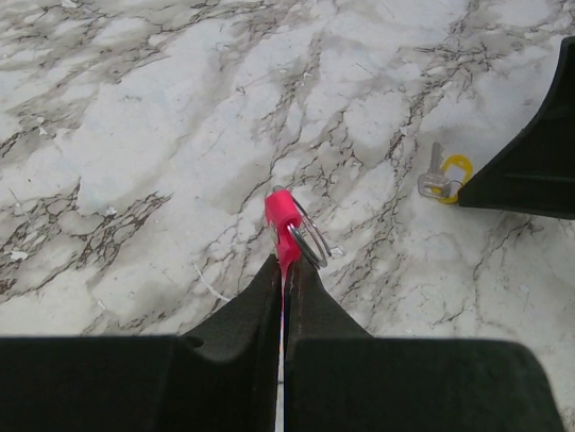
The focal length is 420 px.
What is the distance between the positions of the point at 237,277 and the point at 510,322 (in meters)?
0.19

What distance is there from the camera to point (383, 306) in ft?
0.89

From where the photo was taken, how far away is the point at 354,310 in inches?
10.48

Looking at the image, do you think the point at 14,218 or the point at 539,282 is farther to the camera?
the point at 539,282

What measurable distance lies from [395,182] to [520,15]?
0.27 m

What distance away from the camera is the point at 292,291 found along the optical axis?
10.5 cm

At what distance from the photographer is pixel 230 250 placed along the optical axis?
270 millimetres

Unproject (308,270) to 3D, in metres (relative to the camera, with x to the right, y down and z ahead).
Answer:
(0.006, 0.016, 0.124)

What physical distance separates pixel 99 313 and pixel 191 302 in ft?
0.17

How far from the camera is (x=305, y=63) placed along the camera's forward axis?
34.3 centimetres

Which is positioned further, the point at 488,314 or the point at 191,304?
the point at 488,314

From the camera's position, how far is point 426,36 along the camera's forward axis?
0.38 metres

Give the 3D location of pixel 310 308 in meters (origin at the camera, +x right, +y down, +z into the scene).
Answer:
(0.005, 0.021, 0.093)

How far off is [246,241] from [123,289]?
78 millimetres

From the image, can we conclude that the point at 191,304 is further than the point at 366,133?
No

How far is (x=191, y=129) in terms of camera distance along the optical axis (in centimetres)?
30.1

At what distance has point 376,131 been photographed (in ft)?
1.07

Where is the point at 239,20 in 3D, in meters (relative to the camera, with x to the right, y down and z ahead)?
(-0.040, -0.164, 0.351)

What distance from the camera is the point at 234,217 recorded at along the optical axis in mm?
279

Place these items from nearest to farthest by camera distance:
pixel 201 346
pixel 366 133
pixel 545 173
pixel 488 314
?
1. pixel 201 346
2. pixel 545 173
3. pixel 488 314
4. pixel 366 133

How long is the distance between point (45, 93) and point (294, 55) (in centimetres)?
18.8

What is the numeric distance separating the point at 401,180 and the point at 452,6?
220 millimetres

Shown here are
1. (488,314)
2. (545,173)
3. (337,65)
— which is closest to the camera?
(545,173)
